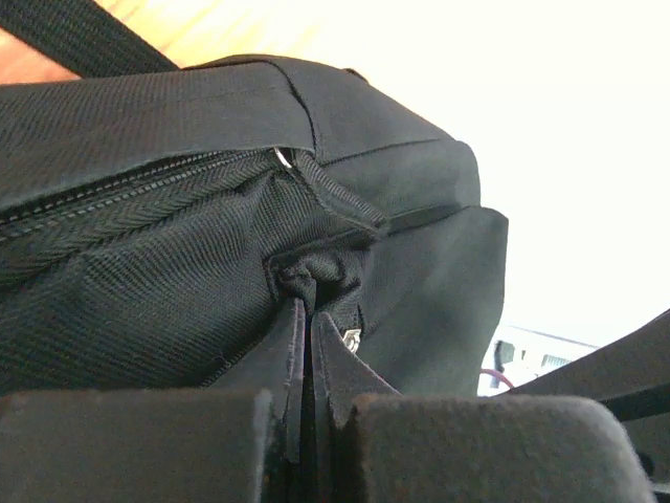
- Fingertips to the bag at (105, 215), what's the distance? In centimetres, please. Round it.
= 7
